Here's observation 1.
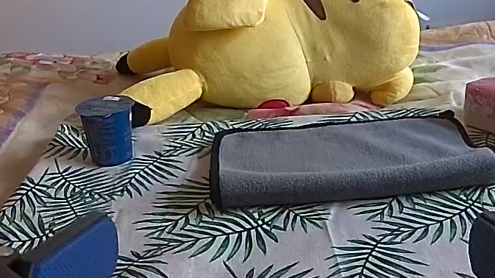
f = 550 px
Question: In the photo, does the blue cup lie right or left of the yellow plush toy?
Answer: Left.

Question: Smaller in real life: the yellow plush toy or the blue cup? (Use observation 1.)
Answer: The blue cup.

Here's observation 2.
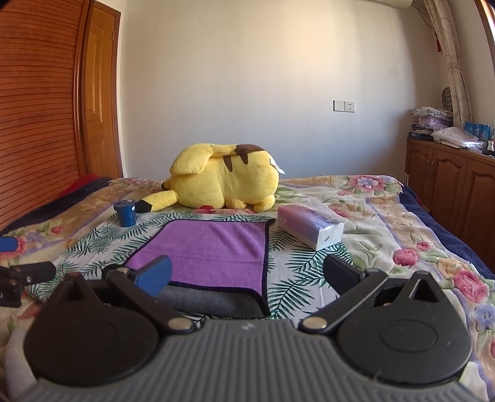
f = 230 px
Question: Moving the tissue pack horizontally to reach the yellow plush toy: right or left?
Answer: Left.

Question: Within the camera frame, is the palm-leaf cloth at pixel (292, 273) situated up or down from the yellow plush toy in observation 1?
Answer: Down.

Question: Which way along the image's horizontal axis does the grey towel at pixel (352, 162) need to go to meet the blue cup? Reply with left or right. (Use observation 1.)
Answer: Left.

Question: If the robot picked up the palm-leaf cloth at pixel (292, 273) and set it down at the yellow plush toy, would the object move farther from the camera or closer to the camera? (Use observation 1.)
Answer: Farther.

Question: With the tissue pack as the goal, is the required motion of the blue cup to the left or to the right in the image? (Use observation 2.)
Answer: Right.

